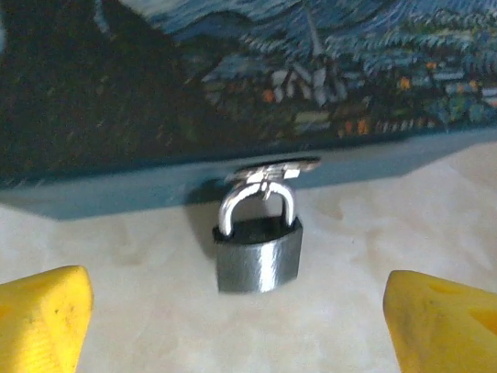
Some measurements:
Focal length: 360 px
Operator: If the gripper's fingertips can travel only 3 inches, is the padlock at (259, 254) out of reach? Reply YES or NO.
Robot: NO.
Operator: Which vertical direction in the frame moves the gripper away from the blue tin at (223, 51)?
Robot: Down.
